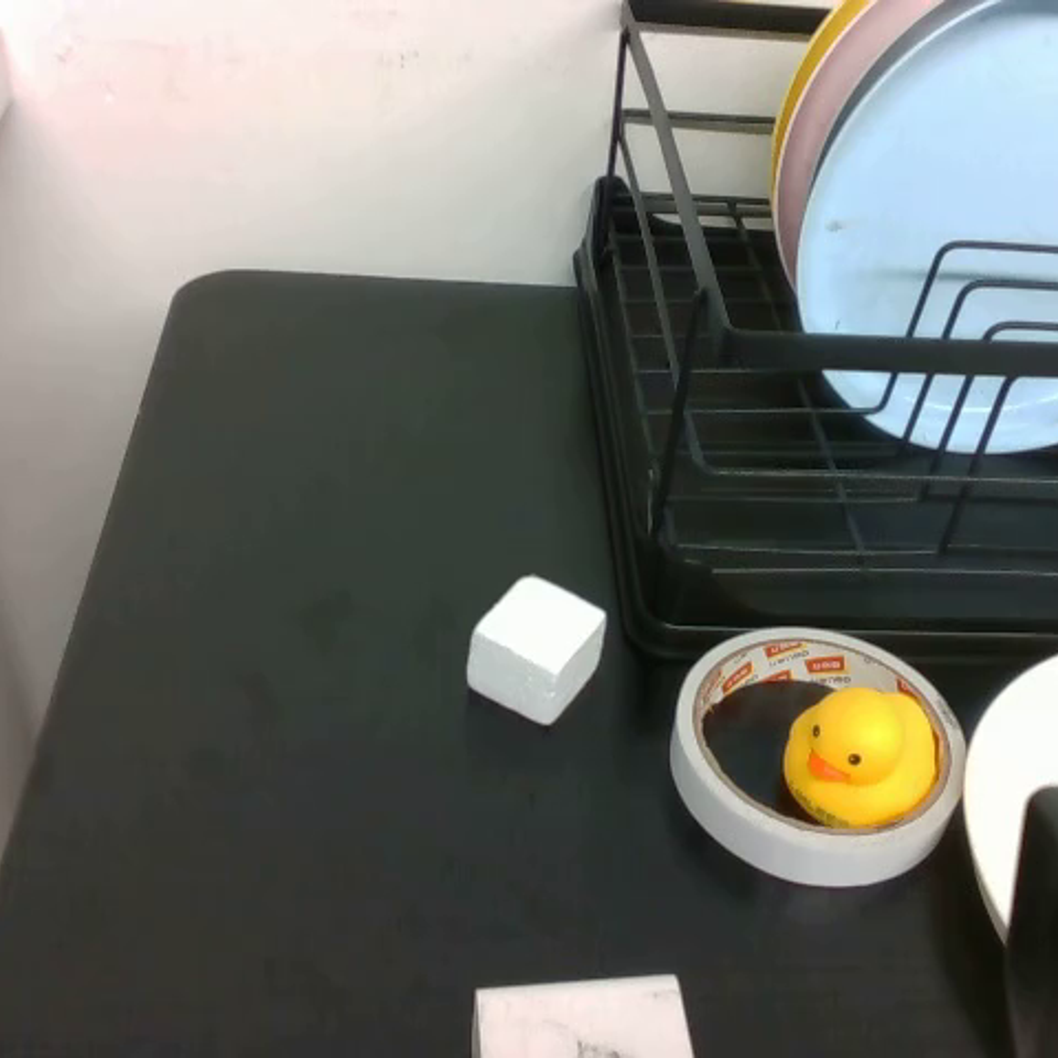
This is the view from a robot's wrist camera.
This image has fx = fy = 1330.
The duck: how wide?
49 mm

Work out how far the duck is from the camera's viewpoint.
418 mm

